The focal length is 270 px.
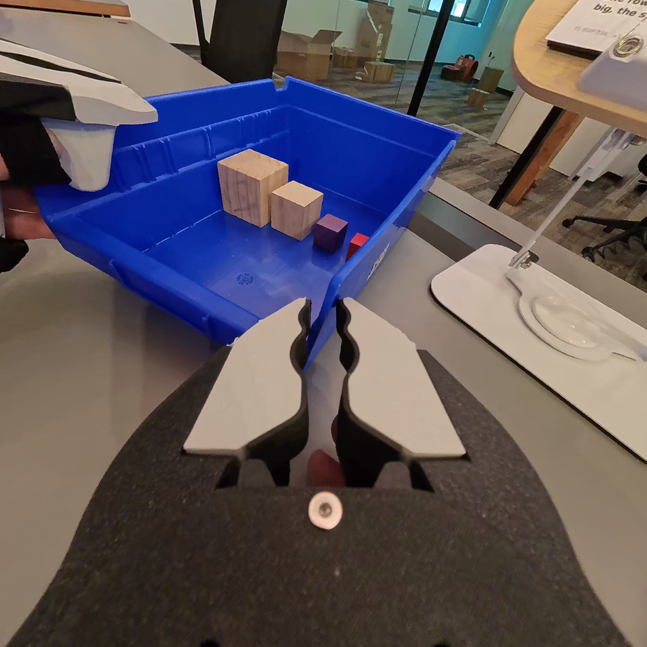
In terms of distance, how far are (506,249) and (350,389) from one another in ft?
1.179

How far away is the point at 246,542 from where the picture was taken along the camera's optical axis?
0.148 feet

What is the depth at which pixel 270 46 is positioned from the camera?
855 mm

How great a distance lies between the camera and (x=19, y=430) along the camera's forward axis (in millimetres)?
148

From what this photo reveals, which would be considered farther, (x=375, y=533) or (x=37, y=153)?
(x=37, y=153)

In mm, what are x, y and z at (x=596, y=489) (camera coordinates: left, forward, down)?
(-177, 176, 107)

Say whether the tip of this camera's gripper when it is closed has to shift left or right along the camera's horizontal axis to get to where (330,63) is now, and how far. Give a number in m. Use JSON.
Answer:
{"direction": "right", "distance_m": 0.107}

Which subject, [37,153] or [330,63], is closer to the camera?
[37,153]

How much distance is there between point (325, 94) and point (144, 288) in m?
0.290

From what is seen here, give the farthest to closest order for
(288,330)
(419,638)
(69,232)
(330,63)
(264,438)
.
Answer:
1. (330,63)
2. (69,232)
3. (288,330)
4. (264,438)
5. (419,638)

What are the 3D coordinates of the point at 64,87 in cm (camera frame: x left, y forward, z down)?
(13.0, 13.6, -11.9)

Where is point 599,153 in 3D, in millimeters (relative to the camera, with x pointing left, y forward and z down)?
(-187, 184, -115)

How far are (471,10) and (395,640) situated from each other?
280.49 inches

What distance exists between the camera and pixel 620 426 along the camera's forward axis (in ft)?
0.666

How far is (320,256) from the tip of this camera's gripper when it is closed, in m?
0.142

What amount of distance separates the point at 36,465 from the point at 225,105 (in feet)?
1.015

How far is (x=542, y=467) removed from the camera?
179mm

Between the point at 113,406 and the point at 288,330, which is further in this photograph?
the point at 113,406

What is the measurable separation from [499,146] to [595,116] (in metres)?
4.079

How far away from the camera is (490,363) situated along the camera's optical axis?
0.228 m

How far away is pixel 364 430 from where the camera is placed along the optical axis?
6.7 centimetres

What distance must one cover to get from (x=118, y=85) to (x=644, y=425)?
16.97 inches

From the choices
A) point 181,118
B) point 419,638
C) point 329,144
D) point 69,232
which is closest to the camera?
point 419,638

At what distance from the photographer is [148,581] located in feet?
0.134

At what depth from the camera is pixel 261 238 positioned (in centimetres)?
27.8

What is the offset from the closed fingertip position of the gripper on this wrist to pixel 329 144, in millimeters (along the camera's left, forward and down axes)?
(-6, 185, -206)

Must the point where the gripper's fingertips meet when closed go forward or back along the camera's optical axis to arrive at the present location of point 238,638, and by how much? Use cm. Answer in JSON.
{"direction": "back", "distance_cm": 10.7}
